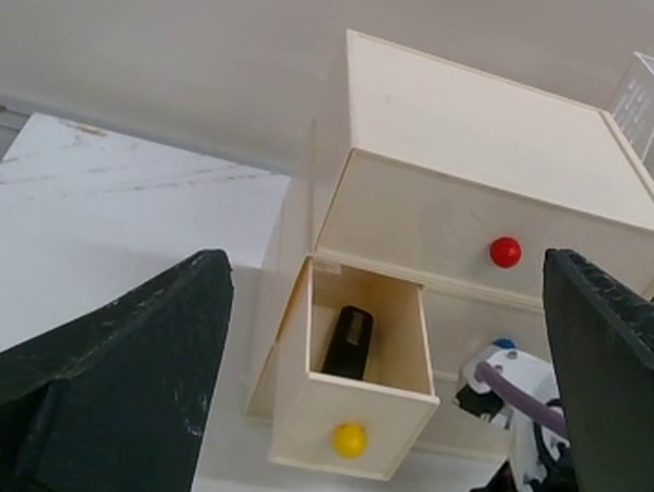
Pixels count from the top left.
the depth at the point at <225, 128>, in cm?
78.5 cm
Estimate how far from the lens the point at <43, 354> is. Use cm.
9.6 cm
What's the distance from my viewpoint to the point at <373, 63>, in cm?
48.9 cm
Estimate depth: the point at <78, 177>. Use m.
0.684 m
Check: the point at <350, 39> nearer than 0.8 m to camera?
yes
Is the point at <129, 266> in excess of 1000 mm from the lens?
no
